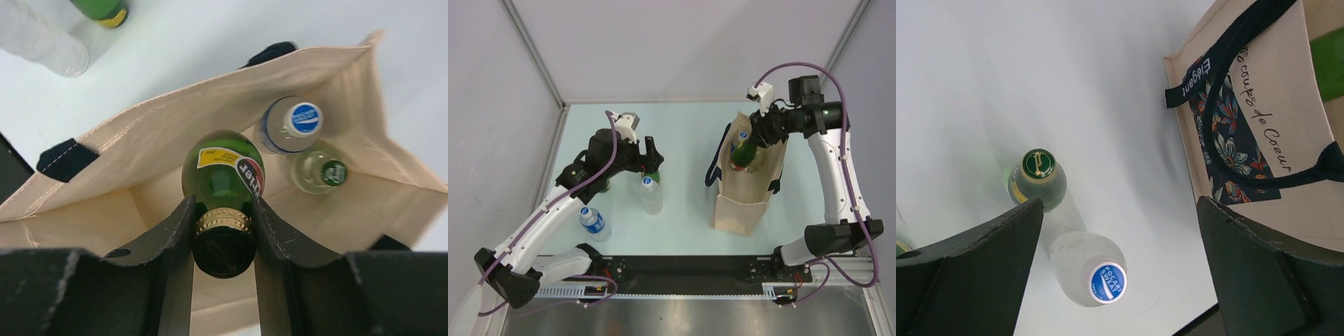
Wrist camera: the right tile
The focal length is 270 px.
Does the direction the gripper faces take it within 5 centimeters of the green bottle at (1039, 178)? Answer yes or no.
No.

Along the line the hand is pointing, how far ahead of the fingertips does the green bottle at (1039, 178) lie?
Approx. 2.1 inches.

